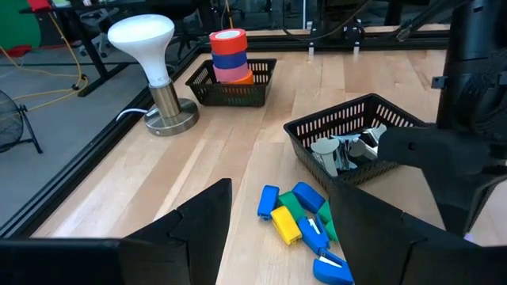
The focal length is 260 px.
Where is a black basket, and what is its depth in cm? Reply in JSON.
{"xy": [215, 94], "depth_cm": 48.4}
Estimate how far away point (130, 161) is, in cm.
41.6
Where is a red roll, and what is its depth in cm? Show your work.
Location: (227, 39)
Opposite edges: (210, 44), (246, 39)
Span in the image = √((246 − 210)² + (44 − 39)²) = 36 px
True span ≈ 6.1 cm
Distance = focal length × true span ÷ span in the image = 260 × 6.1 ÷ 36 = 44.1 cm
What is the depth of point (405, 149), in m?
0.195
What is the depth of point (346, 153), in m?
0.334
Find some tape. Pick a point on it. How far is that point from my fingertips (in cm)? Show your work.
Where the fingertips would meet: pixel (279, 190), depth ≈ 11.0 cm
Tape: pixel (227, 62), depth ≈ 44.6 cm
Ahead = object depth − fingertip depth = 44.6 − 11.0 = 33.6 cm
Right of the fingertips ≈ -5.9 cm
Down from the fingertips ≈ -16.5 cm
Straight-line distance = √(ahead² + right² + down²) = √(33.6² + (-5.9)² + (-16.5)²) = 37.9 cm
